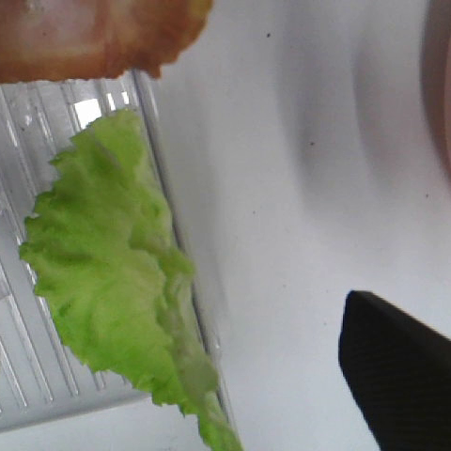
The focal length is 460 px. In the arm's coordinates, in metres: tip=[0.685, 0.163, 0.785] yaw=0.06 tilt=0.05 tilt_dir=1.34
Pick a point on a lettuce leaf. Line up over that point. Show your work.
Lettuce leaf: at (119, 283)
Spot straight below the gripper: (163, 244)
Error right in the image ~ -0.016 m
Error up in the image ~ -0.010 m
Image right, in the arm's axes = (cos(yaw), sin(yaw)) = (cos(0.06), sin(0.06)) = (0.998, 0.060)
Image up, in the arm's axes = (-sin(yaw), cos(yaw)) = (-0.060, 0.998)
Move = error right * image right + error up * image up = -0.016 * (0.998, 0.060) + (-0.010) * (-0.060, 0.998) = (-0.015, -0.011) m
Target = tip + move = (0.685, 0.163) + (-0.015, -0.011) = (0.670, 0.152) m
Distance to move = sqrt((-0.015)**2 + (-0.011)**2) = 0.019 m
Lined up already (within 0.02 m)? 0.019 < 0.02, so yes
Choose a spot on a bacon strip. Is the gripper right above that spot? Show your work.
Bacon strip: at (67, 37)
Spot straight below the gripper: (163, 244)
Error right in the image ~ -0.031 m
Error up in the image ~ 0.071 m
Image right, in the arm's axes = (cos(yaw), sin(yaw)) = (cos(0.06), sin(0.06)) = (0.998, 0.060)
Image up, in the arm's axes = (-sin(yaw), cos(yaw)) = (-0.060, 0.998)
Move = error right * image right + error up * image up = -0.031 * (0.998, 0.060) + 0.071 * (-0.060, 0.998) = (-0.035, 0.069) m
Target = tip + move = (0.685, 0.163) + (-0.035, 0.069) = (0.650, 0.232) m
Distance to move = sqrt((-0.035)**2 + 0.069**2) = 0.077 m
Lined up (within 0.02 m)? 0.077 >= 0.02, so no
